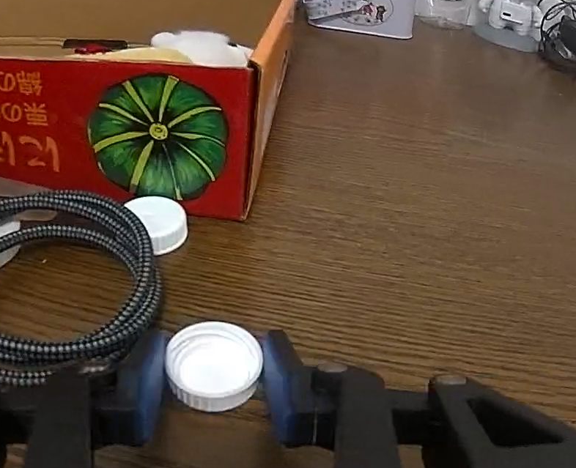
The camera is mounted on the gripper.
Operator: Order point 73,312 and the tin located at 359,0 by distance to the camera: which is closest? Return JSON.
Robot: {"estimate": "point 73,312"}
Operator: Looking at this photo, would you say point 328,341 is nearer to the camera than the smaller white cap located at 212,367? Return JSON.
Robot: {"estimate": false}
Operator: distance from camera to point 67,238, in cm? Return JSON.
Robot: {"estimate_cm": 20.2}
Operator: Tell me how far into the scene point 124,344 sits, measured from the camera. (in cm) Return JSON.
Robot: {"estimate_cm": 15.9}
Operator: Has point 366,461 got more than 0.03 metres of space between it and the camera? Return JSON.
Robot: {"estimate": true}
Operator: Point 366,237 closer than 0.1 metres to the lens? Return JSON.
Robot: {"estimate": false}
